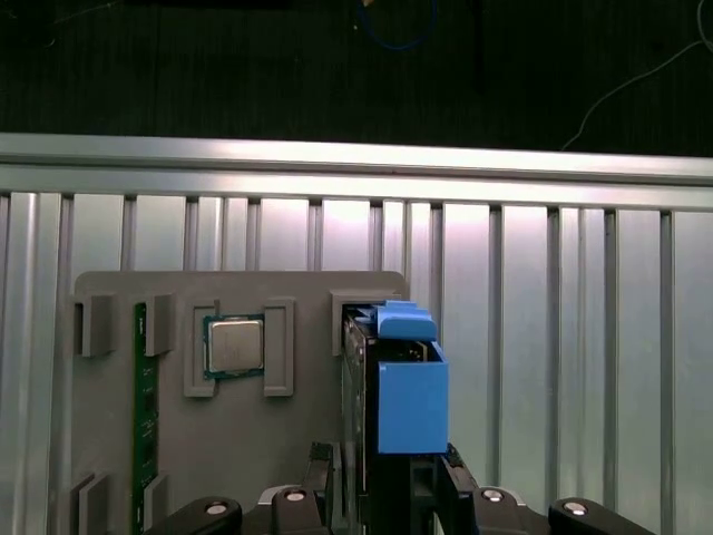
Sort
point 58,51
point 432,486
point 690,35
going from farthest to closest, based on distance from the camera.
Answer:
point 690,35, point 58,51, point 432,486

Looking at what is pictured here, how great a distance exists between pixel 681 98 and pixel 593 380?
48.59 inches

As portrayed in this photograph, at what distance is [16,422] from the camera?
10.59 inches

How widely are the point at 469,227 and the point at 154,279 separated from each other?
20.2 centimetres

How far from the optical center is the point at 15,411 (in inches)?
10.60

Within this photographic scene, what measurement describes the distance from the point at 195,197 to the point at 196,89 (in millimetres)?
951

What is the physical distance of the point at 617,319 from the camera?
0.29m

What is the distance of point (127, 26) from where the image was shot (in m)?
1.09

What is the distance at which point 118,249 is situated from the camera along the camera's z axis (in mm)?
275

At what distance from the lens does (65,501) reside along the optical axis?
0.797ft

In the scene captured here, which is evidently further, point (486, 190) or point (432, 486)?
point (486, 190)

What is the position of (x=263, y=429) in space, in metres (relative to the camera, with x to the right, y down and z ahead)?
(-0.057, 0.097, 0.270)

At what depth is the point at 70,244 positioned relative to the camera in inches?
10.85

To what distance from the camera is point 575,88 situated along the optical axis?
44.61 inches

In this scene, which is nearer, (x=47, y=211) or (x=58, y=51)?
(x=47, y=211)

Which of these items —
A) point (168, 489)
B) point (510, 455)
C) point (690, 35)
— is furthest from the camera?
point (690, 35)

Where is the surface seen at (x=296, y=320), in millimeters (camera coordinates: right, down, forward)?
(-37, 30, 273)

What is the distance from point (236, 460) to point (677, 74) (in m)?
1.43

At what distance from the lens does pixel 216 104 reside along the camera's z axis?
1089 mm

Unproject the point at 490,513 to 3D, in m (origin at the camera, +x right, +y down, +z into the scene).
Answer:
(0.030, 0.054, 0.098)

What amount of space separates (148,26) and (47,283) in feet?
3.55

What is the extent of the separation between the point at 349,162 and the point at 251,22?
1.02 m

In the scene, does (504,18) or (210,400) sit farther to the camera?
(504,18)
